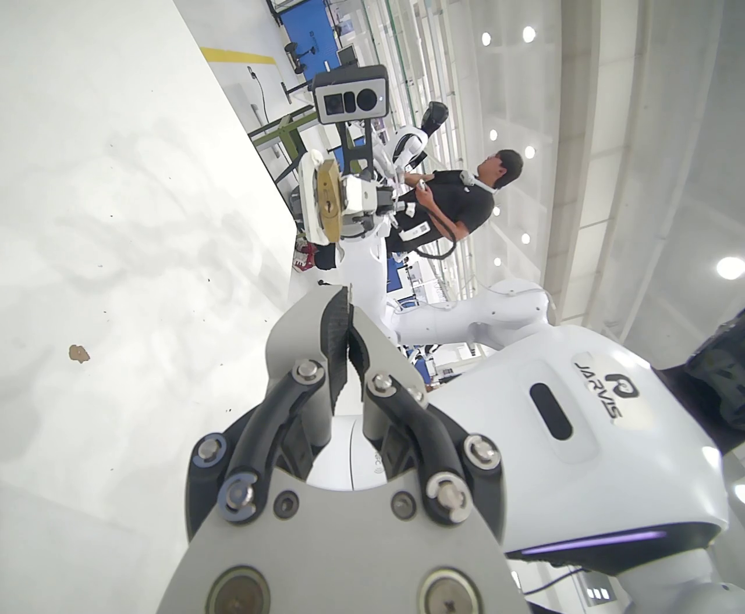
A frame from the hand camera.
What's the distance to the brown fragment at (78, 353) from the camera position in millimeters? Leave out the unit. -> 181
